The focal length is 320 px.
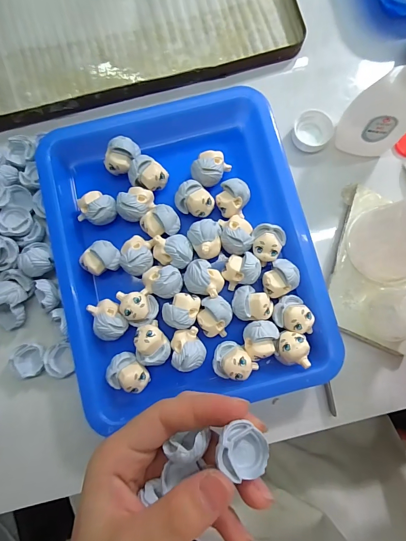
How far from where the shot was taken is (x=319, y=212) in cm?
24.9

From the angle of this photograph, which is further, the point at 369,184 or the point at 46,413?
the point at 369,184

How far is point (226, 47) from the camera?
262 millimetres

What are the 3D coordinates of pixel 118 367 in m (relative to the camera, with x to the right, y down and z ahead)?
(-0.056, 0.065, 0.210)

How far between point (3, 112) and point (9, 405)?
0.227 metres

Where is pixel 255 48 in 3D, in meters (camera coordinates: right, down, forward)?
(0.043, -0.183, 0.260)

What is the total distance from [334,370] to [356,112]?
0.585 ft

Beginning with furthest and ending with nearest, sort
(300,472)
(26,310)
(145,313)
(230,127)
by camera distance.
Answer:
1. (300,472)
2. (230,127)
3. (26,310)
4. (145,313)

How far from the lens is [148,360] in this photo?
21.1cm

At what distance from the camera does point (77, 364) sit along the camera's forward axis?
0.681 feet

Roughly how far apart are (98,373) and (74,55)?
0.251 meters

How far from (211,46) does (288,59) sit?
0.065 meters

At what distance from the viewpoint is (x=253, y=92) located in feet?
0.769

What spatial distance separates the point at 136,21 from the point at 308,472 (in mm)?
427

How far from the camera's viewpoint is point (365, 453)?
1.043 ft

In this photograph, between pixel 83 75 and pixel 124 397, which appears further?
pixel 83 75

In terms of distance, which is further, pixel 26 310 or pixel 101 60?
pixel 101 60

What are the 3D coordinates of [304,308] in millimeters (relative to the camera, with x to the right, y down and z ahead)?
(68, 26, 211)

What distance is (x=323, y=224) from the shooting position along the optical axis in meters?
0.247

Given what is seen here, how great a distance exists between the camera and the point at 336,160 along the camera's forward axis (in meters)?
0.256

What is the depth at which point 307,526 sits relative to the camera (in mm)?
249

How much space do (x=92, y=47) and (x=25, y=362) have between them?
253mm

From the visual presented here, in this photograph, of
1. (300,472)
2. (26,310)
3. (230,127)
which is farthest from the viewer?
(300,472)
